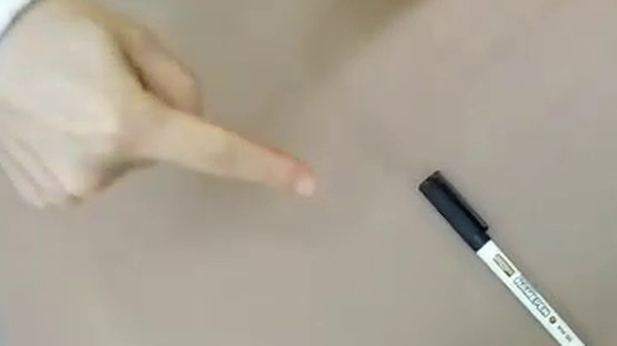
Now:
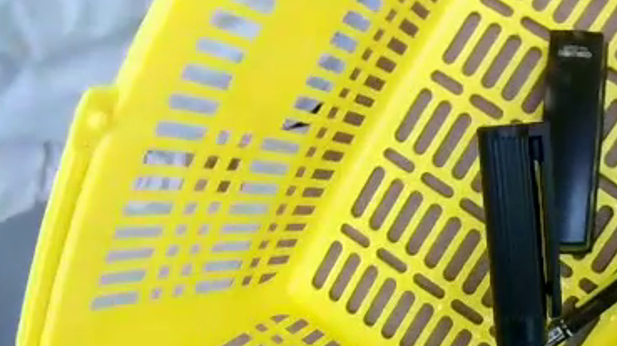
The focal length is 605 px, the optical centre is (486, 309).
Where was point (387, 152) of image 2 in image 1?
out of view
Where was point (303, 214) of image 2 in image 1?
out of view
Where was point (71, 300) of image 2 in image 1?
out of view
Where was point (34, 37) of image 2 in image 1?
out of view
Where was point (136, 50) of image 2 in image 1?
out of view
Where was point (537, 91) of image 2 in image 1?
out of view
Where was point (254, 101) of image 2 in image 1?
out of view
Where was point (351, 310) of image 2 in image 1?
out of view
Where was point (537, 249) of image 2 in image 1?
moved
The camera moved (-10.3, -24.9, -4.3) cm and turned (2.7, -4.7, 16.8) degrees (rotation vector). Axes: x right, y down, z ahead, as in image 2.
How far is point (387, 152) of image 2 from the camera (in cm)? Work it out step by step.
Match in image 1: out of view, so can't triangulate
Depth ≈ 34.8 cm
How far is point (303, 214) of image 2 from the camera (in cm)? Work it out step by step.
Match in image 1: out of view, so can't triangulate
Depth ≈ 34.2 cm
